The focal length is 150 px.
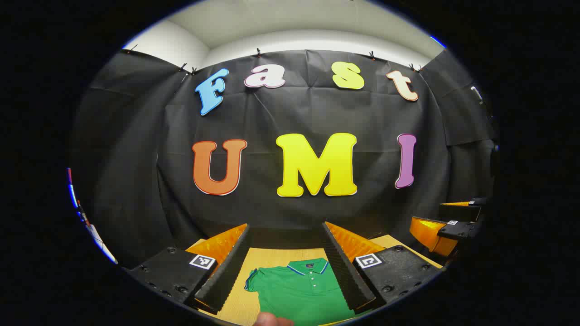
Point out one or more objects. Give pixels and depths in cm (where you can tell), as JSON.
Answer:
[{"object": "table", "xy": [276, 257], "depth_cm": 52.9}, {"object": "green polo shirt", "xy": [301, 289]}]

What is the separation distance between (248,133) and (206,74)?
614 millimetres

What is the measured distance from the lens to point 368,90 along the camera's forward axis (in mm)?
586

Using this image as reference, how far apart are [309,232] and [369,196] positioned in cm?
33.5

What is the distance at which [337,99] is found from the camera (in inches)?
23.91

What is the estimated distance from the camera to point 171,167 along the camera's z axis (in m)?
0.63

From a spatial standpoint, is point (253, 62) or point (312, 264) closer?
point (312, 264)

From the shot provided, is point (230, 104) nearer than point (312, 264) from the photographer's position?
No

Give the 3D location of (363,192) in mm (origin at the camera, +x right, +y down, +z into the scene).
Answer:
(339, 137, 593)

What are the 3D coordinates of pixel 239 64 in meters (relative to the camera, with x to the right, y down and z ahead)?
(-0.304, -0.707, 0.636)

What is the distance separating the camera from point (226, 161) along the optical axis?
2.077 feet

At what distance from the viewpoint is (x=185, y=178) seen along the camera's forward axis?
0.63m

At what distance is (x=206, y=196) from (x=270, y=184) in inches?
13.16

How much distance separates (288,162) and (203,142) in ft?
1.46

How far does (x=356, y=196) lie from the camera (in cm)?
59.6

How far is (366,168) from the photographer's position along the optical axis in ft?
1.94

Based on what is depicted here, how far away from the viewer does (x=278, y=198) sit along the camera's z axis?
601mm
